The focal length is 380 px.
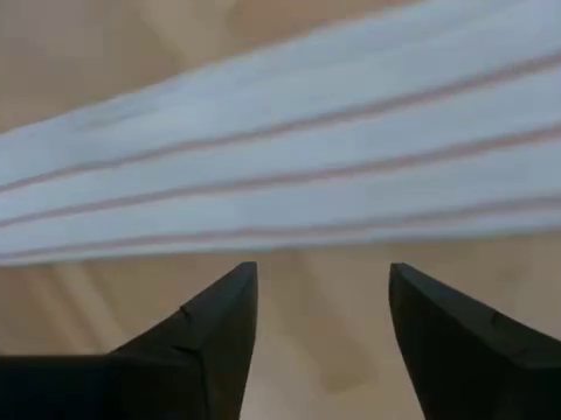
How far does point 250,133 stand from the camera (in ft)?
0.797

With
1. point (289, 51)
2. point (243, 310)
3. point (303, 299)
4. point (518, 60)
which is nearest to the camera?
point (243, 310)

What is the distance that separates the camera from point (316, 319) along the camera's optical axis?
25.9cm

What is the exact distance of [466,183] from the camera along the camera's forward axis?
0.651 ft

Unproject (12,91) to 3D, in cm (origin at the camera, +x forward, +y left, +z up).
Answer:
(32.3, 22.7, 10.0)

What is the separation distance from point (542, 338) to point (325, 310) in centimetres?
19.8

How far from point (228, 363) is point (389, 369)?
0.669ft

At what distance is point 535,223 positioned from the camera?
190 millimetres

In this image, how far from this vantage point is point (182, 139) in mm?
265

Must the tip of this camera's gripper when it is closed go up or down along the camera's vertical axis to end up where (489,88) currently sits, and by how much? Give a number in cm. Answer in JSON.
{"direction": "up", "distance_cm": 8.0}

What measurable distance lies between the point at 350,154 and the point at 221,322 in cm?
16.8

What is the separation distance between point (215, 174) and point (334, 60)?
108mm

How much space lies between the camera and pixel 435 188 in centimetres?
20.5

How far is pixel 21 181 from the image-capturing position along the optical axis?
1.141ft

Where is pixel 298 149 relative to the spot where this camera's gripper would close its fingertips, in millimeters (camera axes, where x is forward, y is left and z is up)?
(123, 2, 56)

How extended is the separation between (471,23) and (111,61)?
0.233 metres

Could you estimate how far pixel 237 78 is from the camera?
237 mm

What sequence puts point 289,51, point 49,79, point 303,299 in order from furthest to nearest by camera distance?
point 49,79 > point 303,299 > point 289,51

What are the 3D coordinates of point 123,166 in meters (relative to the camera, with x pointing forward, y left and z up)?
(0.293, 0.121, 0.034)

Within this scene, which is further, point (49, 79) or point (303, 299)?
point (49, 79)

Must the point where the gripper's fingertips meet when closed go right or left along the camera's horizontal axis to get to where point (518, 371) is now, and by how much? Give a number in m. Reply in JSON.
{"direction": "right", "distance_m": 0.022}

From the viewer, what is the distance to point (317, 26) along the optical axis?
8.27 inches

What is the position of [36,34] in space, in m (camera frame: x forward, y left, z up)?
(0.296, 0.189, 0.136)

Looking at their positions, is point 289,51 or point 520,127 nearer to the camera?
point 520,127

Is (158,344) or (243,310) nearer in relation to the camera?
(158,344)

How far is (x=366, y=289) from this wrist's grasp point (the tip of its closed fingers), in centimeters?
14.0

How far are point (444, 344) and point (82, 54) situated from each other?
30.9 centimetres
